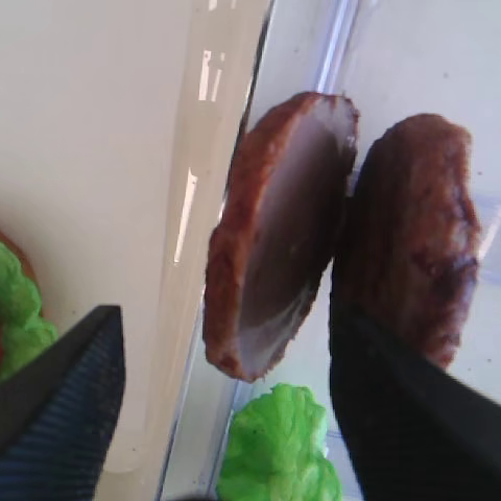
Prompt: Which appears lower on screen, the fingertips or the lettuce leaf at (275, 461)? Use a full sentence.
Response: The lettuce leaf at (275, 461) is lower in the camera image.

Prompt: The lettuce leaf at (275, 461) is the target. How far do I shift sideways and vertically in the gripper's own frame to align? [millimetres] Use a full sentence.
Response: To center the lettuce leaf at (275, 461) on the tool axis, the gripper moves 22 millimetres to the right and 112 millimetres down.

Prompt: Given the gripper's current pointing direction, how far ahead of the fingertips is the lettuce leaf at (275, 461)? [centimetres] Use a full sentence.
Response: The along-axis distance from the fingertips to the lettuce leaf at (275, 461) works out to 7.2 centimetres.

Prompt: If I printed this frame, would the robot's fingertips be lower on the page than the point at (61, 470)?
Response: No.

